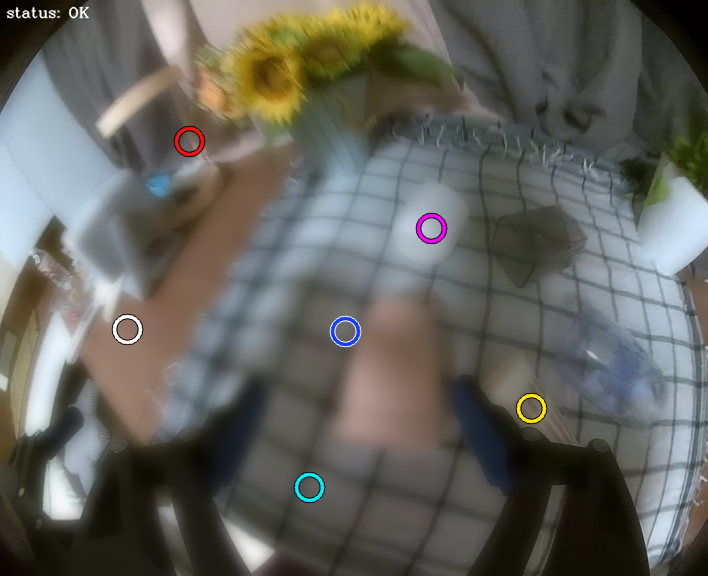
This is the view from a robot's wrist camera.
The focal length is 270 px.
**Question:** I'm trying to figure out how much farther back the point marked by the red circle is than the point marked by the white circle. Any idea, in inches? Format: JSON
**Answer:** {"result_in": 4.6}

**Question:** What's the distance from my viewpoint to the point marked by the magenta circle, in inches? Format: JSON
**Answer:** {"result_in": 9.4}

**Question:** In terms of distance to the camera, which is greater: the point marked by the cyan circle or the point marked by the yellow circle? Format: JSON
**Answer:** {"result": "point marked by the cyan circle"}

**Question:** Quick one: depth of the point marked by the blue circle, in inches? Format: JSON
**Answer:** {"result_in": 10.3}

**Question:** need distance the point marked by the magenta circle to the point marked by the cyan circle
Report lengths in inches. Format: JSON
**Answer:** {"result_in": 10.1}

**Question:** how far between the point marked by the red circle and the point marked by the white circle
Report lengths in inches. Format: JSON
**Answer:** {"result_in": 17.1}

